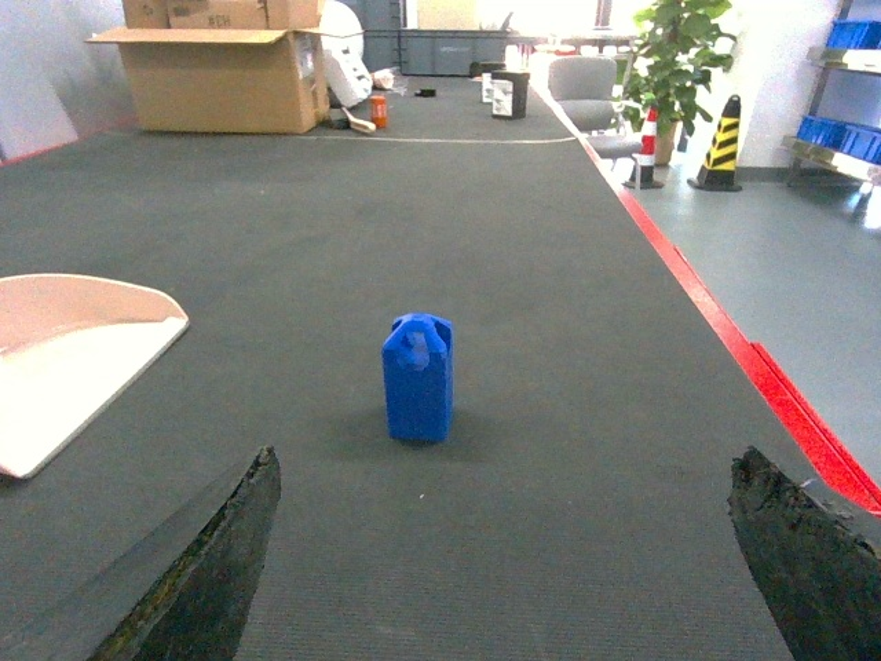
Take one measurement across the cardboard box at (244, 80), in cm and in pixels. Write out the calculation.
Actual span: about 51.1 cm
Opposite edges: (128, 79), (325, 82)
Span in pixels = sqrt((325 - 128)^2 + (82 - 79)^2) = 197 px
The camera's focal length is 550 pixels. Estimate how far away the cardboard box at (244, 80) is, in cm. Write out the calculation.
Depth = focal length * actual span / span in pixels = 550 * 51.1 / 197 = 142.7 cm
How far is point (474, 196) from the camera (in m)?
1.00
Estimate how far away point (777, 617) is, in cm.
8.8
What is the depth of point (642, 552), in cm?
33.5
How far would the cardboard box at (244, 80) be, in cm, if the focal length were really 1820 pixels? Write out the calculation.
Depth = focal length * actual span / span in pixels = 1820 * 51.1 / 197 = 472.1 cm
